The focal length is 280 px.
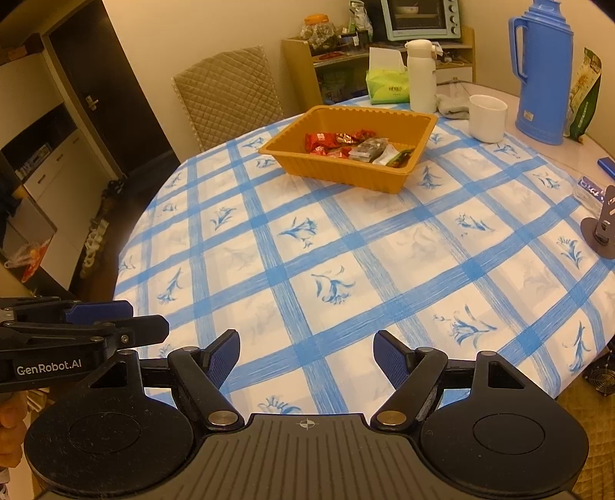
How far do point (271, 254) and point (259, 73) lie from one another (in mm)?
1092

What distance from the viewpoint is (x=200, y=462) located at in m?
0.042

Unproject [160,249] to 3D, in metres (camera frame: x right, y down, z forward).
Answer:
(-0.270, -0.030, 0.484)

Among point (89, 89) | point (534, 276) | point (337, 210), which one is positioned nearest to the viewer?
point (534, 276)

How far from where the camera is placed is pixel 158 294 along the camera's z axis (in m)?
0.415

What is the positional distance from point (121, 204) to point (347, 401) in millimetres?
2932

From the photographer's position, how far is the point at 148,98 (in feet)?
3.700

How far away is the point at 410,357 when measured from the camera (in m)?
0.094

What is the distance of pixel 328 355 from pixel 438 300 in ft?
0.460

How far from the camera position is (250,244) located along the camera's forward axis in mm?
431

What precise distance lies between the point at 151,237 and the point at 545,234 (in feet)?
2.280

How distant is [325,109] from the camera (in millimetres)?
556

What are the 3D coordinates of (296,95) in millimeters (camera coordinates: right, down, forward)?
(-55, -916, 1359)

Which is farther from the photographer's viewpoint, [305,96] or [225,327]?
[305,96]

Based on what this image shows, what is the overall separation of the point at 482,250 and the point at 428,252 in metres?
0.077

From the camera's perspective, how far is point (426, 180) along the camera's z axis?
0.432 metres

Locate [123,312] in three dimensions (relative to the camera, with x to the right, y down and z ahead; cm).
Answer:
(-14.7, 3.7, 19.5)

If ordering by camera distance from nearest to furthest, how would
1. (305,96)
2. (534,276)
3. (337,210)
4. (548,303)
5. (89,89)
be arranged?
(548,303), (534,276), (337,210), (305,96), (89,89)

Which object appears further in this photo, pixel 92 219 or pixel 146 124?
pixel 146 124

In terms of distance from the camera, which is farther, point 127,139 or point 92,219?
point 127,139

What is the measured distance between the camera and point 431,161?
0.460 meters

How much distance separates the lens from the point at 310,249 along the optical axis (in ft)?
1.300

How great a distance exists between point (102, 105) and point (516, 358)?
349.8cm
